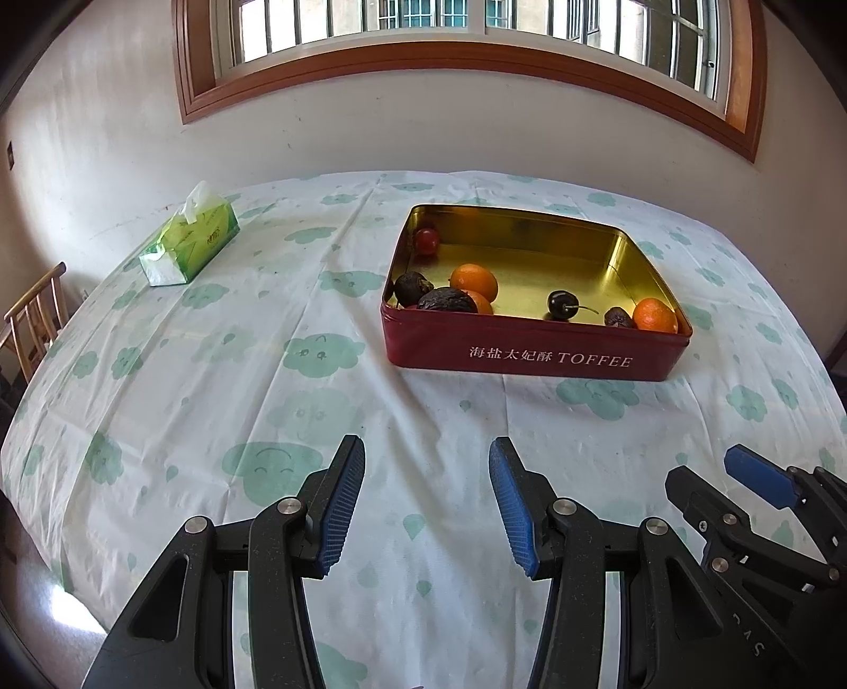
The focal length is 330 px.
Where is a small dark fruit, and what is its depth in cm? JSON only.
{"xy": [442, 297], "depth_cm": 19.6}
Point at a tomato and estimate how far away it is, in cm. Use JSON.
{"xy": [427, 240], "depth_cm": 31.8}
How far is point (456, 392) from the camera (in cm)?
21.7
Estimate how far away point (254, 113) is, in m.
0.543
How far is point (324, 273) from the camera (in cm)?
31.4
